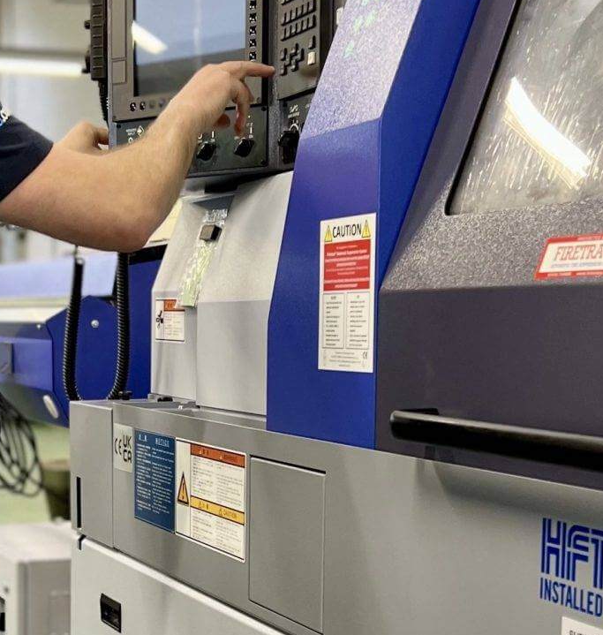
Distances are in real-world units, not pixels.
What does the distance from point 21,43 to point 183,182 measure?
12.8 meters

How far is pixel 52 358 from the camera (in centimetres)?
272

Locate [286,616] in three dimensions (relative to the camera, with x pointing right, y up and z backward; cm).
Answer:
(-2, -30, -125)

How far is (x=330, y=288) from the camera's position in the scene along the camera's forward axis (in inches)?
47.0

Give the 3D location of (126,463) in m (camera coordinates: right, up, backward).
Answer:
(-0.23, -0.19, -1.65)

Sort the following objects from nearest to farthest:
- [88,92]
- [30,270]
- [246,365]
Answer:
[246,365], [30,270], [88,92]

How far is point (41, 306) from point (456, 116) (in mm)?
2319

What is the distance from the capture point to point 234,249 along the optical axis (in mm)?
1559

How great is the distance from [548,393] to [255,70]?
0.74m

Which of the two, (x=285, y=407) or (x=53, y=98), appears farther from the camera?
(x=53, y=98)

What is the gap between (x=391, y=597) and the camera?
1072 millimetres

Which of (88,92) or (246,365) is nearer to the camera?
(246,365)

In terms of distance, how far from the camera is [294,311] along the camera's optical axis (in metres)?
1.27

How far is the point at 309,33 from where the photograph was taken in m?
1.46

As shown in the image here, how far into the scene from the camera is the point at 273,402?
1305 mm

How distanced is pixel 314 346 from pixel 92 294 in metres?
1.32

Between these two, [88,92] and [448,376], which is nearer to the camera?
[448,376]

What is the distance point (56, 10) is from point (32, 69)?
1.81 metres

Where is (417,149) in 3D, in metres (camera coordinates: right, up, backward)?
(0.10, 0.15, -1.14)

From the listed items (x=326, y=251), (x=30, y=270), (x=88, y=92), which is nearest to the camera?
(x=326, y=251)

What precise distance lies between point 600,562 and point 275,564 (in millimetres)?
502

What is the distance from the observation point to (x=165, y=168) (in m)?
1.33

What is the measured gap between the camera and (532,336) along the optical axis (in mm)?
906
